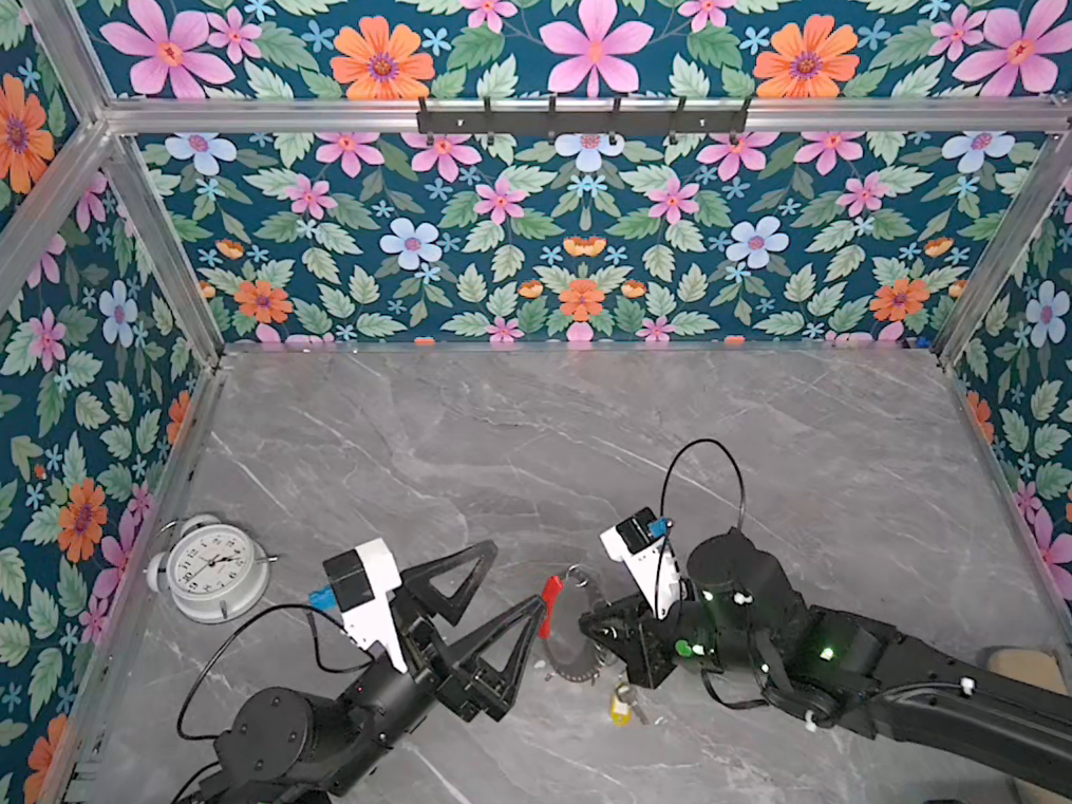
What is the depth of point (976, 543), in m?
1.011
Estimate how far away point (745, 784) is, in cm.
82.8
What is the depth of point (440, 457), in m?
1.101
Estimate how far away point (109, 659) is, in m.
0.963
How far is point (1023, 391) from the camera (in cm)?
109.4
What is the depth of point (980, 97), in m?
0.947
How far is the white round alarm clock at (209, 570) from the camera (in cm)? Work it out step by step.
Endpoints: (192, 618), (226, 521)
Physical span: about 12.1 cm
Span in the image = sqrt((226 - 192)^2 + (618 - 521)^2) = 103 px
Focal length: about 770 px
Distance from the camera = focal length * physical span / span in the image = 770 * 12.1 / 103 = 90.5 cm
